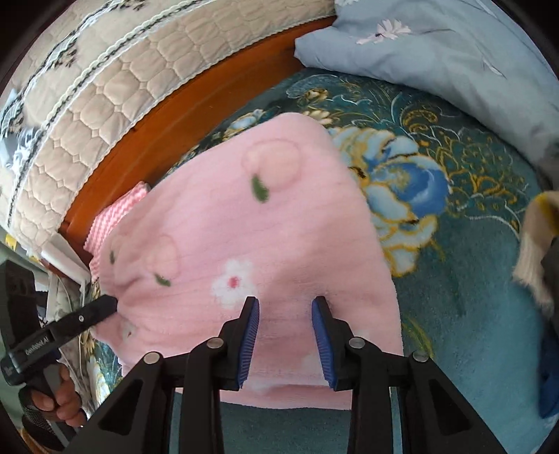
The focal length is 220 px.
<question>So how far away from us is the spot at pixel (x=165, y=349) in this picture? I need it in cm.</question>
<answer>14 centimetres.</answer>
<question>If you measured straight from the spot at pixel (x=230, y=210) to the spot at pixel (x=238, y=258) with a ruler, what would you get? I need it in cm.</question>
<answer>3 centimetres.</answer>
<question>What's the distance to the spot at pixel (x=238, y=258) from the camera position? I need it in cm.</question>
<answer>15 centimetres.</answer>
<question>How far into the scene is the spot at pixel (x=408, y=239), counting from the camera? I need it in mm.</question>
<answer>163 millimetres.</answer>
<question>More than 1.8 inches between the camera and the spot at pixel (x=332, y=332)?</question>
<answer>Yes.</answer>
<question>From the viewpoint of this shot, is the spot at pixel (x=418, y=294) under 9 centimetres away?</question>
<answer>No.</answer>
